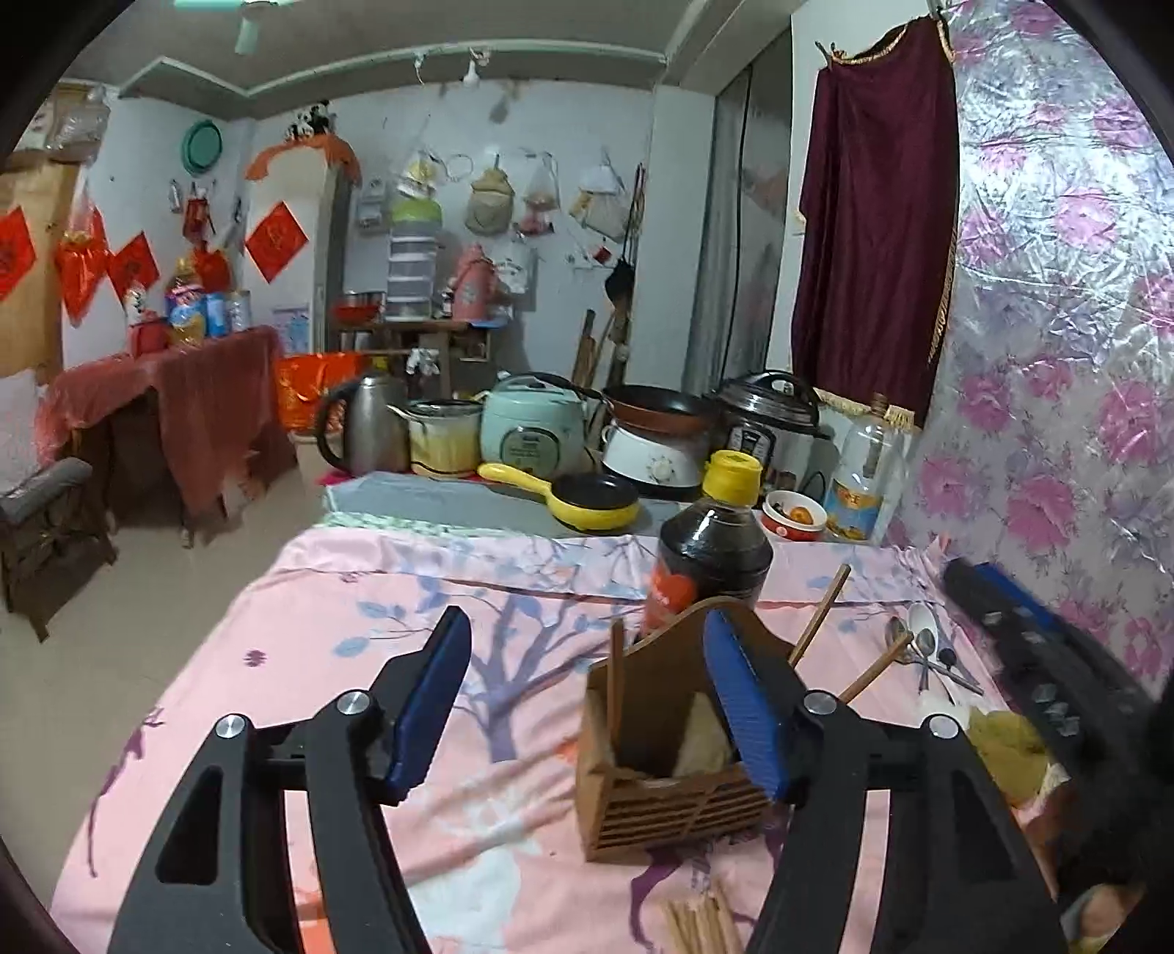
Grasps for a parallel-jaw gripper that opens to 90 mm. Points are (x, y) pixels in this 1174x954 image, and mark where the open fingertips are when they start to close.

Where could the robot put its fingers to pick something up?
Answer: [[805, 601], [840, 622]]

